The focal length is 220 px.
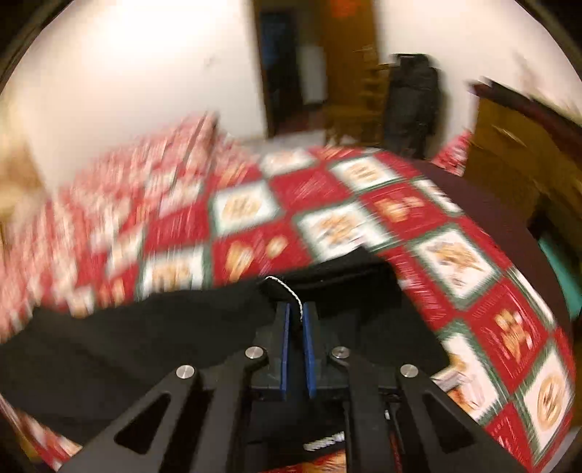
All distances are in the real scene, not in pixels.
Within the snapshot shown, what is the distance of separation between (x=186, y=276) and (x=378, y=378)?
19.2cm

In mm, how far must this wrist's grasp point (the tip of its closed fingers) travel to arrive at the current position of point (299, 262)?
75

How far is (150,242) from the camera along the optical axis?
0.24m

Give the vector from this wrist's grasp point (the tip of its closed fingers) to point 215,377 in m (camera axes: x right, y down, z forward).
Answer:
(-0.028, 0.008, -0.065)

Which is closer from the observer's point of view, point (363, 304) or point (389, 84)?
point (363, 304)

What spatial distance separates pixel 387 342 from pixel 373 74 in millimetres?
1842

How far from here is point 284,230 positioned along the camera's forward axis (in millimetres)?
230

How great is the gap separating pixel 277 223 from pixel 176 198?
18.9 centimetres

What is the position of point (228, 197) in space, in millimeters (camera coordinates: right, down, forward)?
(-88, -72, 289)

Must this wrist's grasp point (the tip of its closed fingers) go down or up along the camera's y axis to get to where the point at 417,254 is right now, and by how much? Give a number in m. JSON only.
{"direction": "up", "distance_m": 0.032}

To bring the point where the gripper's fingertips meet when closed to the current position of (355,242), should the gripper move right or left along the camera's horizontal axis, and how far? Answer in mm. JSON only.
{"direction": "right", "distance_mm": 58}

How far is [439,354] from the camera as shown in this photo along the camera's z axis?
0.12m

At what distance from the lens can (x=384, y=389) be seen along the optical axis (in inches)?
2.34

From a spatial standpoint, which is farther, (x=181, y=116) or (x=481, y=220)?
(x=181, y=116)

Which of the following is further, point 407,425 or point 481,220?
point 481,220

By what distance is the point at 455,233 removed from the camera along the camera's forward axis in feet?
0.65

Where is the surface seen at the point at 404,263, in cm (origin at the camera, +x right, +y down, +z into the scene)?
(9.9, 1.2, 18.0)

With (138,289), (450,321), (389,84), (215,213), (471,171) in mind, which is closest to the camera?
(450,321)

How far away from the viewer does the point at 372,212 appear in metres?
0.23

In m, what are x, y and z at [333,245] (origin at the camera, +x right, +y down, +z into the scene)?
(0.037, -0.004, 0.207)

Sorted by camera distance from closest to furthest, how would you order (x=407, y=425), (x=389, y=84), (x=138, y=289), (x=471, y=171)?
(x=407, y=425) → (x=138, y=289) → (x=471, y=171) → (x=389, y=84)

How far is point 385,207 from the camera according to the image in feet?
0.78

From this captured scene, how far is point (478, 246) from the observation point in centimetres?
18.1

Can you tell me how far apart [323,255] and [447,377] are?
0.481 feet

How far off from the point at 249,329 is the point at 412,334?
4.74 inches

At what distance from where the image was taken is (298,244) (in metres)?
0.21

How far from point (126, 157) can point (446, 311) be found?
95.1 centimetres
